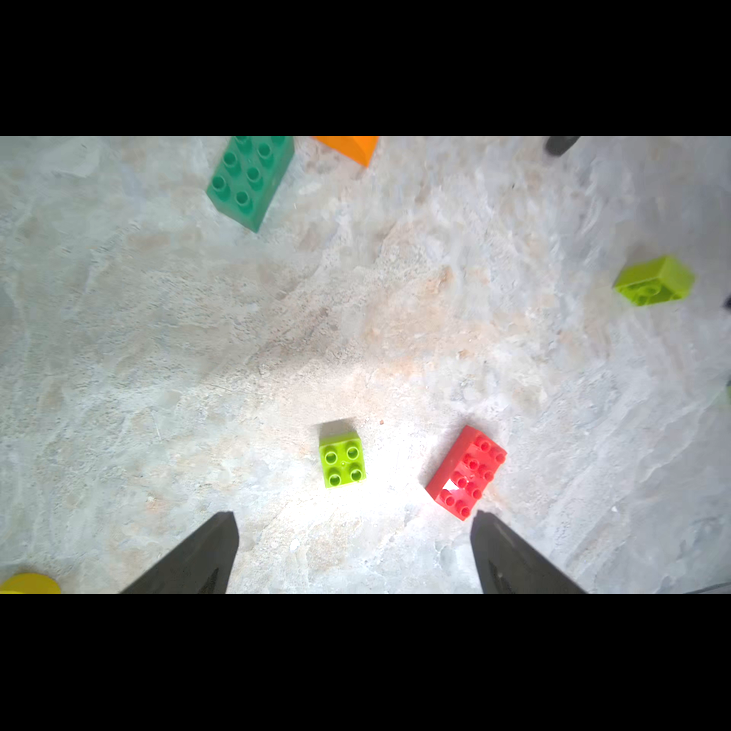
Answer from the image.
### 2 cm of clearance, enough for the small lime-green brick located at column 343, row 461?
No

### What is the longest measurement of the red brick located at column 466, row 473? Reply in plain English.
The maximum extent of the red brick located at column 466, row 473 is roughly 6.0 cm.

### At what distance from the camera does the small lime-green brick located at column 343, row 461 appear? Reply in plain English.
The range from the camera to the small lime-green brick located at column 343, row 461 is 18.5 cm.

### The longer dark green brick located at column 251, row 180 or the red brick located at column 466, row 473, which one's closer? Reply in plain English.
When the red brick located at column 466, row 473 and the longer dark green brick located at column 251, row 180 are compared by distance to the camera, the closer is the longer dark green brick.

